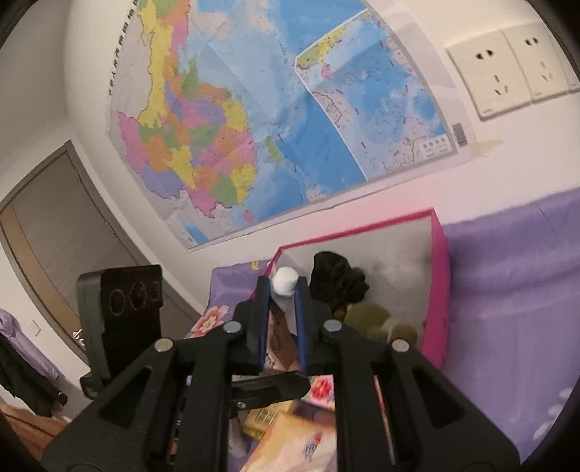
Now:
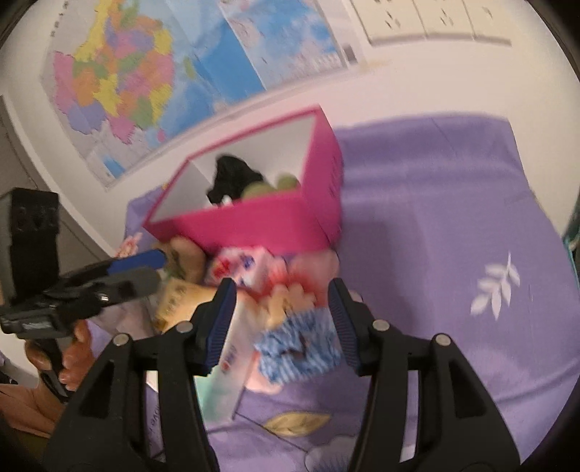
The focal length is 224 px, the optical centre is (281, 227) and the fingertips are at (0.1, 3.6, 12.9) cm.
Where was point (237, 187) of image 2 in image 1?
[340, 288]
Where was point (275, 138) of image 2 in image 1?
[381, 238]
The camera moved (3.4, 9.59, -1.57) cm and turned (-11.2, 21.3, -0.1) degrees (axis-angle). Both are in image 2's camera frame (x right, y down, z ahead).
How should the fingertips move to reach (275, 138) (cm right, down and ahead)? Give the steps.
Same point in image 1: (381, 238)
Lens distortion: too large to triangulate
Depth ≈ 33.1 cm
Right of the camera ≈ -0.9 cm
Down from the camera ≈ -14.0 cm
From the fingertips = (right, down, depth) − fingertips = (-0.9, -14.0, 33.1) − (0.1, 3.6, 12.9) = (-1.0, -17.6, 20.2) cm
Between the fingers? no
